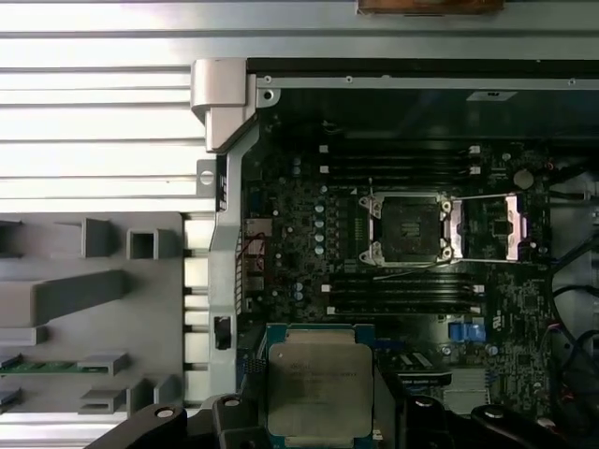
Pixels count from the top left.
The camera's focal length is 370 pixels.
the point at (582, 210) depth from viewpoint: 38.6cm
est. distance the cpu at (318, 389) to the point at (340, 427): 1.8cm
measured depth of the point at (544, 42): 40.3cm
